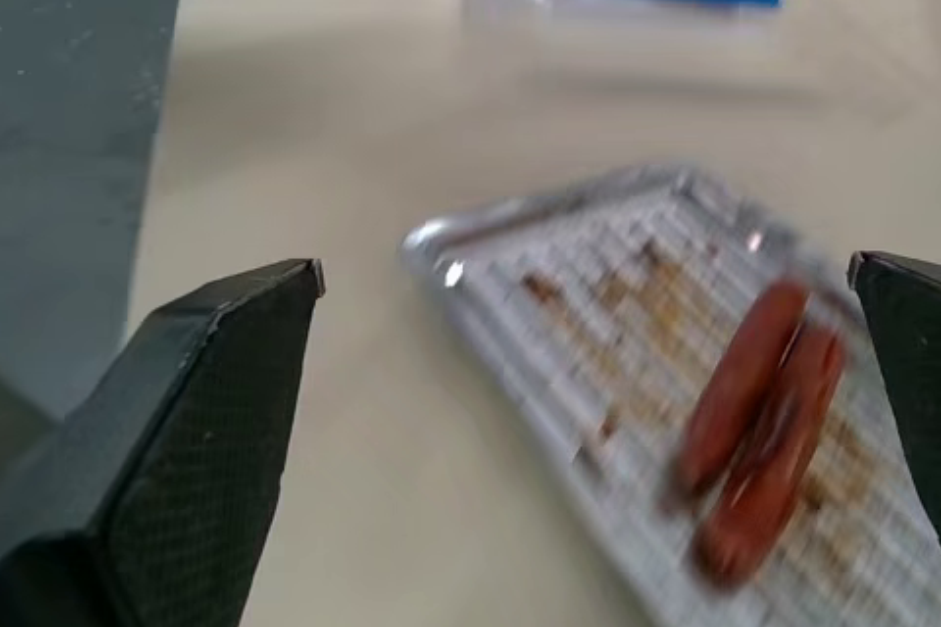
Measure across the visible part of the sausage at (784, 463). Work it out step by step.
True size ≈ 1.6 cm
Edge pixels: (748, 445), (804, 473)
Apparent size = √((804 - 748)² + (473 - 445)²) = 63 px
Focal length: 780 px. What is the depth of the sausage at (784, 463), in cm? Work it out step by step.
Distance from the camera = focal length · true size / apparent size = 780 · 1.6 / 63 = 19.8 cm
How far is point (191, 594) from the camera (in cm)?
6.4
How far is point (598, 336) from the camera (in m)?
0.25
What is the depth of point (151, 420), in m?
0.06
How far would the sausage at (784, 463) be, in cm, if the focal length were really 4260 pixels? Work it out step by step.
Distance from the camera = focal length · true size / apparent size = 4260 · 1.6 / 63 = 108.2 cm
